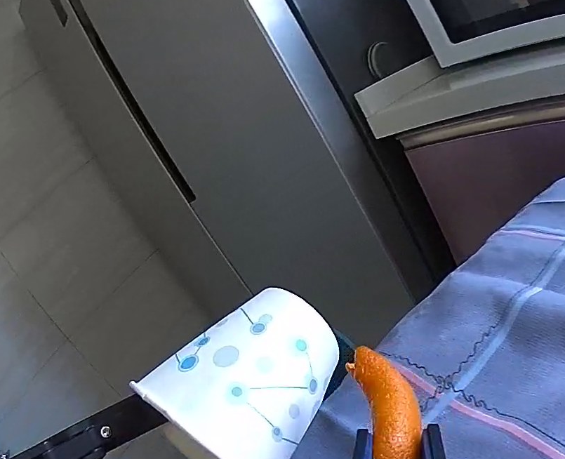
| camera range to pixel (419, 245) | 751 millimetres |
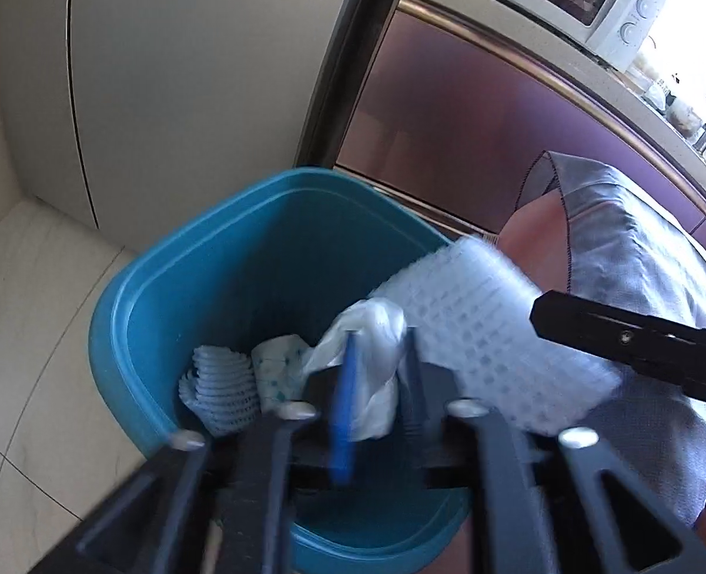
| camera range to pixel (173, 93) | 459 millimetres |
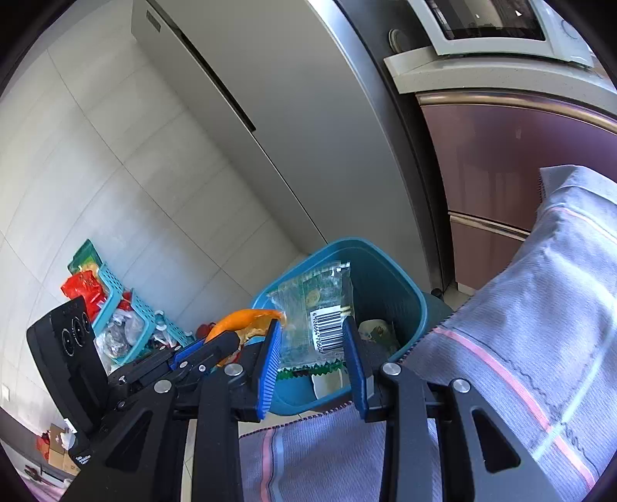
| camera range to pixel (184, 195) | 1040 millimetres |
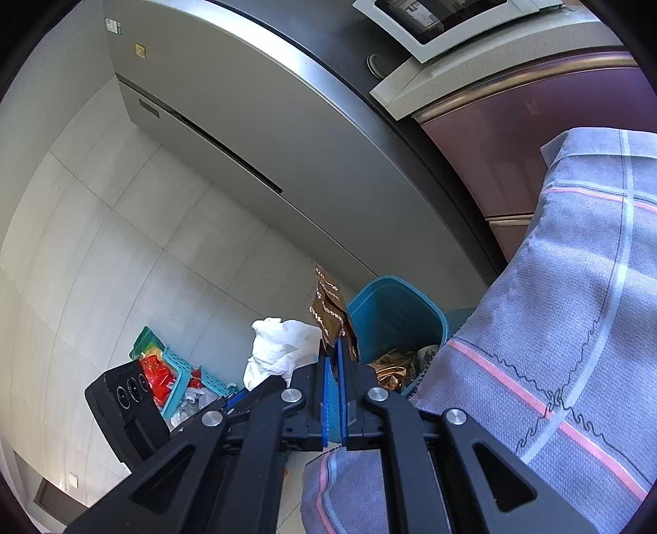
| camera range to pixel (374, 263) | 1006 millimetres |
